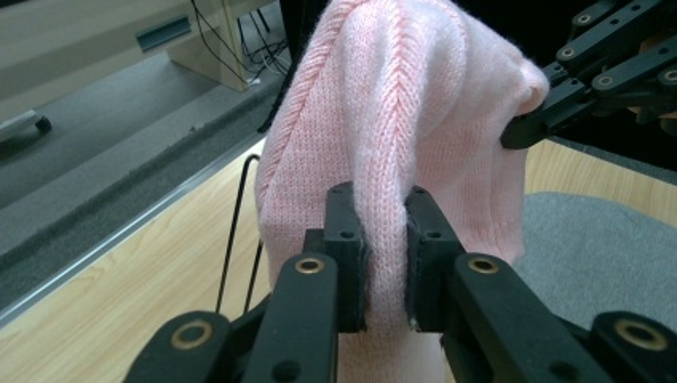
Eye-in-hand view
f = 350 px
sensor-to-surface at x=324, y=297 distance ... 2.4 inches.
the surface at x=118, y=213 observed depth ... 45.8 inches.
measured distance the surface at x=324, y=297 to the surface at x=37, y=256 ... 54.0 inches.
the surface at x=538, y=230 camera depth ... 15.3 inches.
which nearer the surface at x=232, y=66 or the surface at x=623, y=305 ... The surface at x=623, y=305.
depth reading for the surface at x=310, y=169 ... 4.4 inches.
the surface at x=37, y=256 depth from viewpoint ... 41.6 inches.
